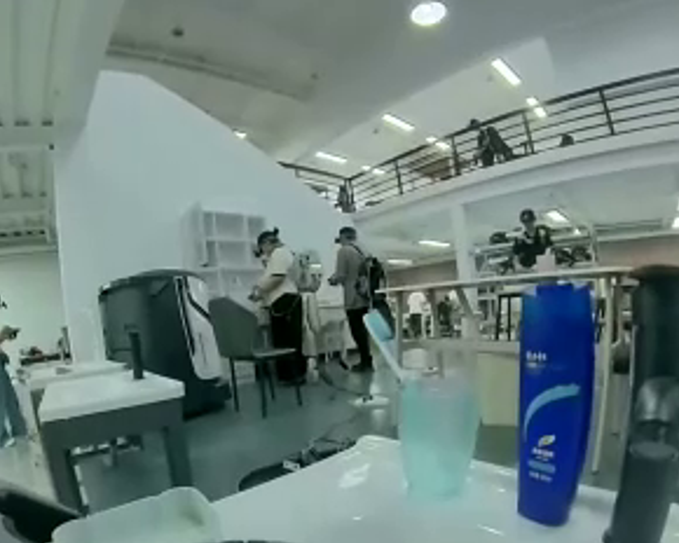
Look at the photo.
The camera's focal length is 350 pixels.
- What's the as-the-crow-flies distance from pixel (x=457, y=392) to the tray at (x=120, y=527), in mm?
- 311 millimetres
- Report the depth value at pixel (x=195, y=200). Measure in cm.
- 348.6 centimetres
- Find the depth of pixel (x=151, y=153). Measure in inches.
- 125.3 inches
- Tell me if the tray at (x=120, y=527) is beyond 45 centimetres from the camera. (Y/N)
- N
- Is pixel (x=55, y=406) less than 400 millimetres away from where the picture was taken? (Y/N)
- N
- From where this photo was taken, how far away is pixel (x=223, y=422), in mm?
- 1970 millimetres
